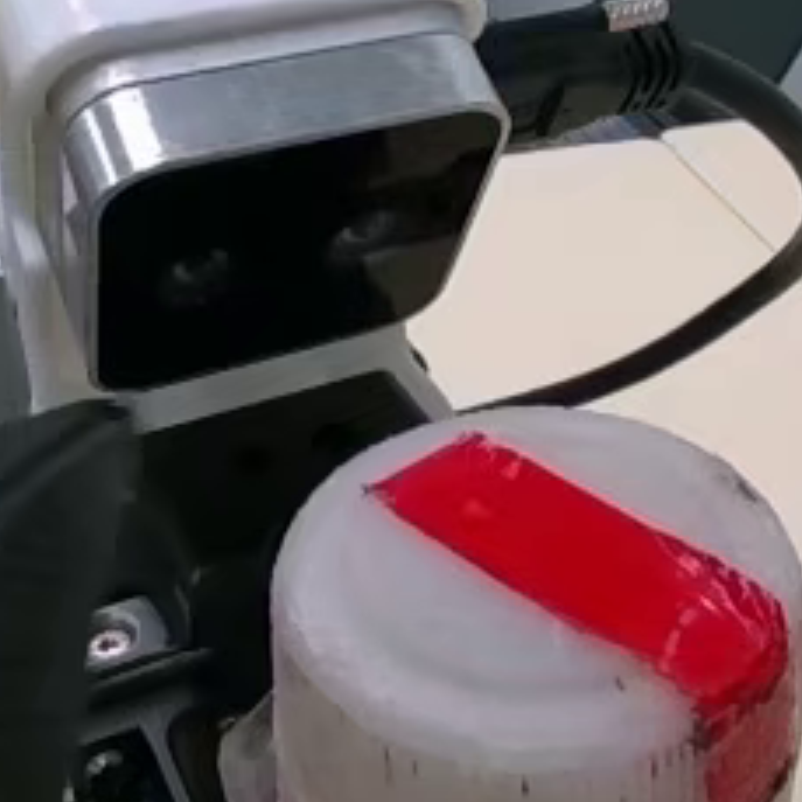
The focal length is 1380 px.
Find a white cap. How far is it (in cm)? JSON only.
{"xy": [516, 786], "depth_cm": 8.2}
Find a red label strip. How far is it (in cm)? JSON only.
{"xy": [628, 583], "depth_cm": 9.0}
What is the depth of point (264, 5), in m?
0.13
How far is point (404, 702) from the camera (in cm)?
8.5
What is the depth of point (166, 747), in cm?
13.6
